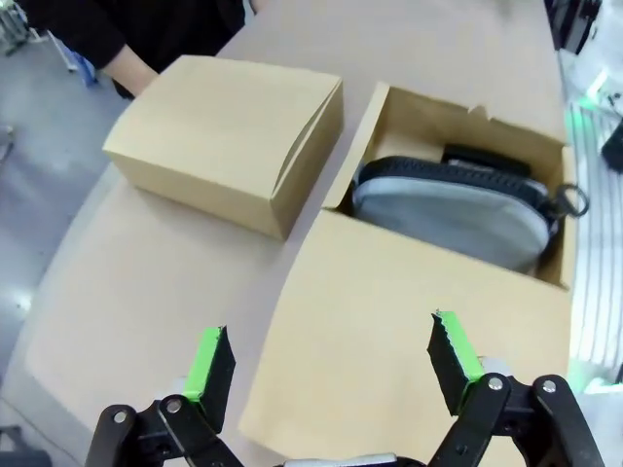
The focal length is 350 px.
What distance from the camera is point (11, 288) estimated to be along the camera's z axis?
57.17 inches

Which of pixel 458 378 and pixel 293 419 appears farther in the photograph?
pixel 293 419

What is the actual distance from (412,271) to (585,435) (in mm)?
219

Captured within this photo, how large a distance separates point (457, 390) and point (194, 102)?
1.347 ft

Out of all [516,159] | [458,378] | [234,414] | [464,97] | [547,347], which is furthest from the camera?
[464,97]

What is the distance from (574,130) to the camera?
611mm

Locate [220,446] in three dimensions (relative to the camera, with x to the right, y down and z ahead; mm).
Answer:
(-22, 50, 74)

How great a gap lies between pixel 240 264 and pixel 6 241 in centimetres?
217.0

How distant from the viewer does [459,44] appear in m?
0.531

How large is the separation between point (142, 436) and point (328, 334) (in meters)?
0.194

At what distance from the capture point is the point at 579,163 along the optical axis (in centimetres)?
57.4

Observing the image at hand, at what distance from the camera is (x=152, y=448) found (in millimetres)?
82

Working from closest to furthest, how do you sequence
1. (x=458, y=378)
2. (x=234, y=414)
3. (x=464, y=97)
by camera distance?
1. (x=458, y=378)
2. (x=234, y=414)
3. (x=464, y=97)

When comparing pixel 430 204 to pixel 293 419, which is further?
pixel 430 204

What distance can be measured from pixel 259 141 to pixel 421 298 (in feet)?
0.716

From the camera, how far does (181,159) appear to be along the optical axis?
353 millimetres

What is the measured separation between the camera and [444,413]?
0.226 metres

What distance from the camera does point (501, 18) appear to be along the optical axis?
0.572 metres

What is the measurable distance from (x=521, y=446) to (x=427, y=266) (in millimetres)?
201

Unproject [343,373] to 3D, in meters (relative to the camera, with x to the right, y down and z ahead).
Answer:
(0.024, 0.101, 0.252)

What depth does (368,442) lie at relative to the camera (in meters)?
0.229

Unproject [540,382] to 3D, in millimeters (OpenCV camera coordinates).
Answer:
(69, 43, 84)

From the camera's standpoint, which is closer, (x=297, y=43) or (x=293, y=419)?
(x=293, y=419)
